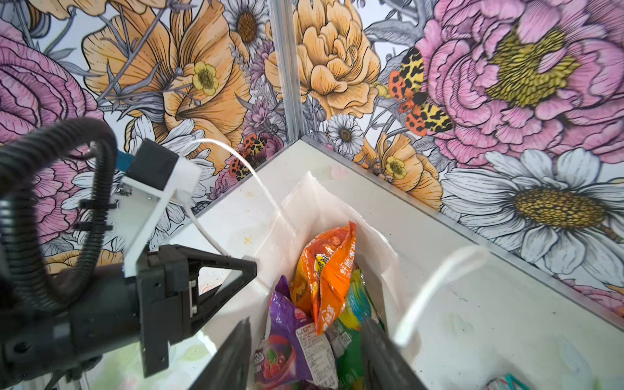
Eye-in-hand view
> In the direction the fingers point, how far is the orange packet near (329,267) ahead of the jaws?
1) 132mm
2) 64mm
1
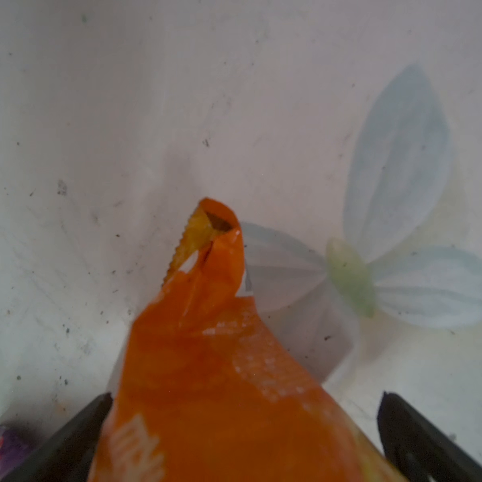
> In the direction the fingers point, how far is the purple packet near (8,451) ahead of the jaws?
19mm
